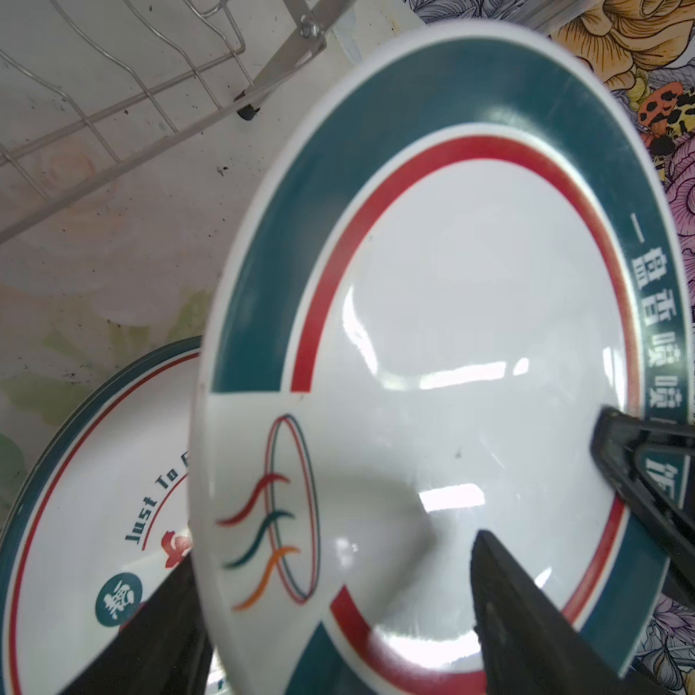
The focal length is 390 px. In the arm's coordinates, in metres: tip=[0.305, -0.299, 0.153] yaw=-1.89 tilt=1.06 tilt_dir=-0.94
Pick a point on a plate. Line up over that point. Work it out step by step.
Plate: at (453, 295)
Where the gripper would land: (346, 560)
Offset right in the image ≈ 0.015 m
Offset up in the image ≈ 0.061 m
Image right, in the arm's axes = (cos(yaw), sin(yaw)) = (cos(-1.89), sin(-1.89)) = (-0.314, -0.949)
Image up, in the arm's axes = (-sin(yaw), cos(yaw)) = (0.949, -0.314)
Move = offset right * image right + offset up * image up = 0.015 * (-0.314, -0.949) + 0.061 * (0.949, -0.314) = (0.053, -0.033) m
New position = tip + move = (0.305, -0.299) + (0.053, -0.033) = (0.358, -0.332) m
Length of the move = sqrt(0.053^2 + (-0.033)^2) = 0.062 m
Lined up to begin with (within 0.02 m)? 0.062 >= 0.02, so no
